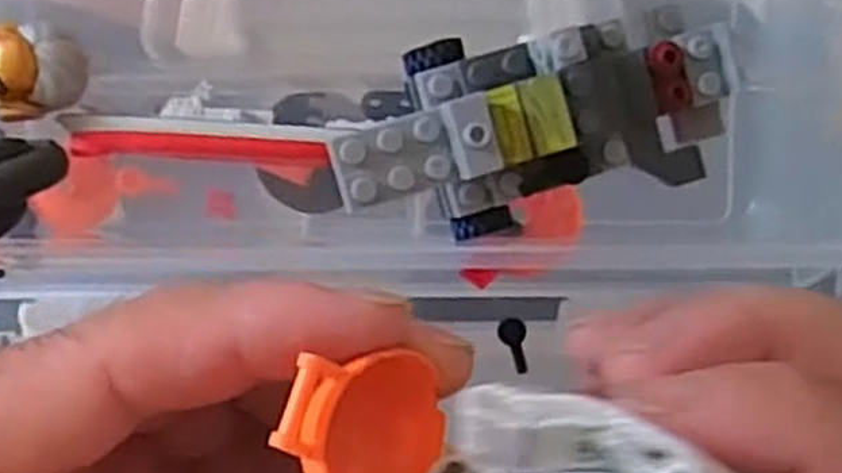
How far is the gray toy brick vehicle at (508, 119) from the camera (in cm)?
22.4
